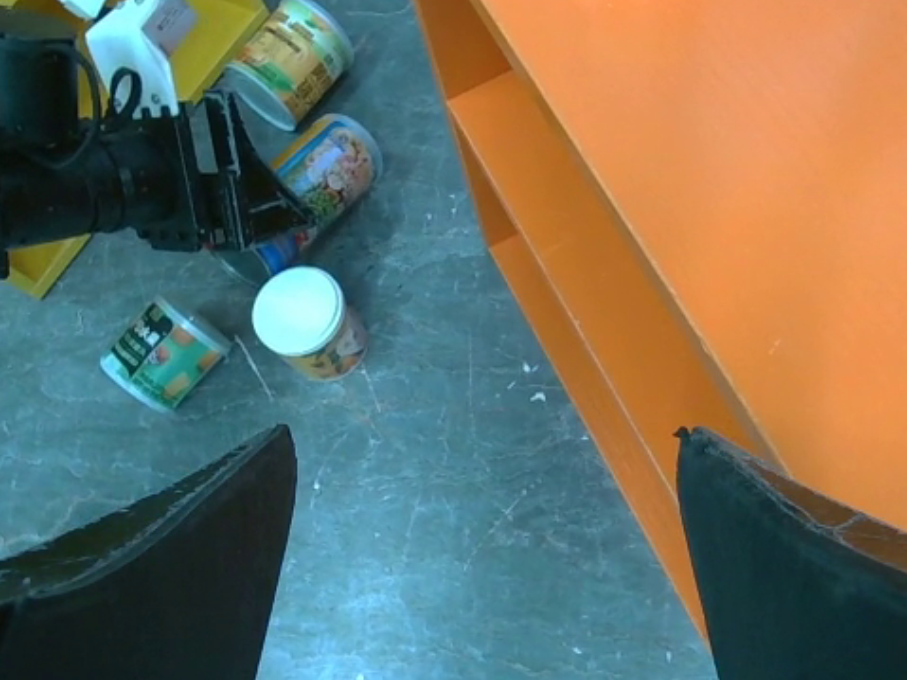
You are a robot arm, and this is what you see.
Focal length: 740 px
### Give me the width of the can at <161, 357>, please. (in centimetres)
7.3 cm

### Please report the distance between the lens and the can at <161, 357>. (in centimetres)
54.0 cm

